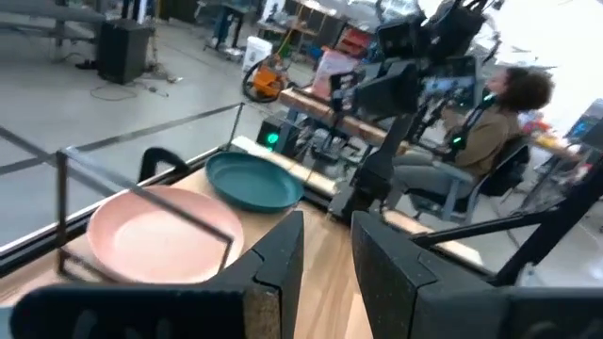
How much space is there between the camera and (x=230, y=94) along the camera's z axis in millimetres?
4412

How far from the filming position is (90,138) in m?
2.245

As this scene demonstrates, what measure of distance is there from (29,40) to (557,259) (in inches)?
245.14

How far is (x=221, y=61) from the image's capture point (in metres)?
5.717

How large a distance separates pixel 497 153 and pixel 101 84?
11.999ft

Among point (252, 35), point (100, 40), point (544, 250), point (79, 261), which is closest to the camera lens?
point (79, 261)

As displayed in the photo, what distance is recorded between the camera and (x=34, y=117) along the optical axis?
2222 mm

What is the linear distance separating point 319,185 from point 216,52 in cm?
586.3

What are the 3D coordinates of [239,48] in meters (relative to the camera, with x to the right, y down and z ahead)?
(-1.189, -2.304, 5.673)

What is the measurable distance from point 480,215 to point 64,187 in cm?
410.1

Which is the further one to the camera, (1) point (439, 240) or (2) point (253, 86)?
(2) point (253, 86)

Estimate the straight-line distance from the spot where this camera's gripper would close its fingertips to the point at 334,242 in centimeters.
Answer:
56.3

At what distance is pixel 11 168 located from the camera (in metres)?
1.713

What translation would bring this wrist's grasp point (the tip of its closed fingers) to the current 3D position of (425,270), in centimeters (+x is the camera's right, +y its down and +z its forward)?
(1.6, 0.2, -4.5)

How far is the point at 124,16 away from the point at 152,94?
1259 millimetres

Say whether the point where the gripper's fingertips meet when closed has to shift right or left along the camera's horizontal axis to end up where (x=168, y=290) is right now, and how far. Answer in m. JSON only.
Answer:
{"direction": "left", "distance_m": 0.026}

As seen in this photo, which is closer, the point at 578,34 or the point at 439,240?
the point at 439,240

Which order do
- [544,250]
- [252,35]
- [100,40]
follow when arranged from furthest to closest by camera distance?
[252,35], [100,40], [544,250]

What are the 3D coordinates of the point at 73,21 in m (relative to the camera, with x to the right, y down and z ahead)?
(-2.355, -1.547, 3.093)

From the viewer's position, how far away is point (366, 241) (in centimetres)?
8.7

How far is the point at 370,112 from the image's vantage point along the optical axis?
1.146ft

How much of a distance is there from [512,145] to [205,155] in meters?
2.031

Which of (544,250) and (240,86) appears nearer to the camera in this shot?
(544,250)

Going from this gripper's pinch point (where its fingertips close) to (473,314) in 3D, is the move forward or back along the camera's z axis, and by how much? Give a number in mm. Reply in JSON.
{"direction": "back", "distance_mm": 65}

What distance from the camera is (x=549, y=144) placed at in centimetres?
366.9

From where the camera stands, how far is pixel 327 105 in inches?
73.34

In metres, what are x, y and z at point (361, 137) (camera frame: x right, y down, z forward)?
(0.328, -0.198, 1.732)
